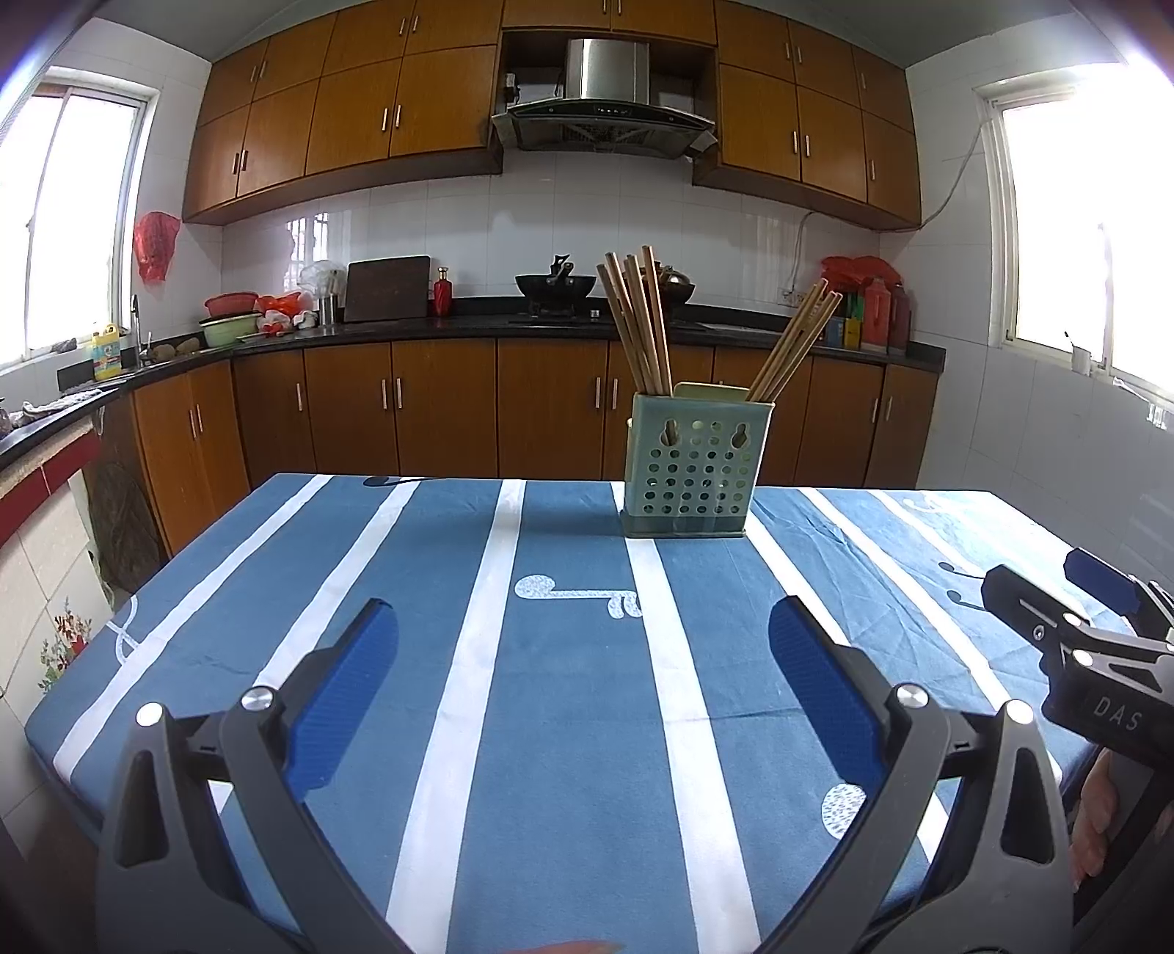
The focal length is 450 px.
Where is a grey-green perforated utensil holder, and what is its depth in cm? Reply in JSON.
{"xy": [695, 445], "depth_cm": 40.3}
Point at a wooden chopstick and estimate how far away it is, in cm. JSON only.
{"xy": [650, 282], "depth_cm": 31.9}
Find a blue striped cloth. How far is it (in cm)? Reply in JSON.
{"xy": [585, 746], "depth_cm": 21.5}
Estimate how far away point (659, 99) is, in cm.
156.4
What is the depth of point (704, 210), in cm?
179.6
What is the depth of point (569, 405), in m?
1.539
